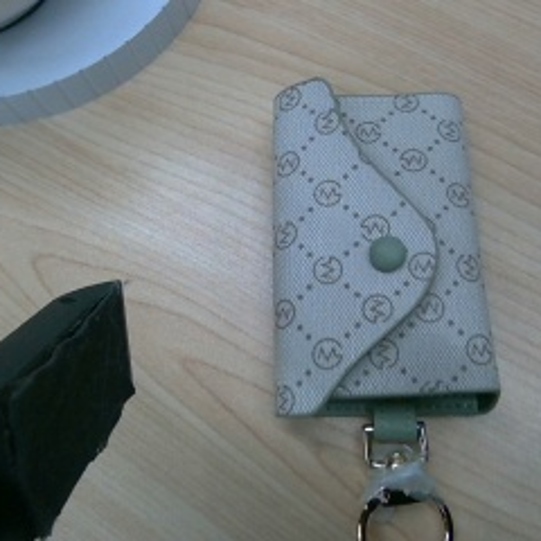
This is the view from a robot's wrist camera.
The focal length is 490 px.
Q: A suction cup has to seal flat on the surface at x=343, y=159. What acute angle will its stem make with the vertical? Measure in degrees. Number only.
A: 7
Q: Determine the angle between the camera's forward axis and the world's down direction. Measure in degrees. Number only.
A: 19
